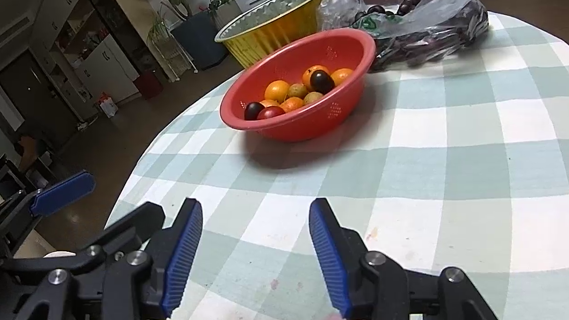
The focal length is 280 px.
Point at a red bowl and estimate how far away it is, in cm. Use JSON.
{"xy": [341, 48], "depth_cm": 34.3}
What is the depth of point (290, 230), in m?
0.219
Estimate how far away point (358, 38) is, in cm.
29.7
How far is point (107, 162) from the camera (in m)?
2.360
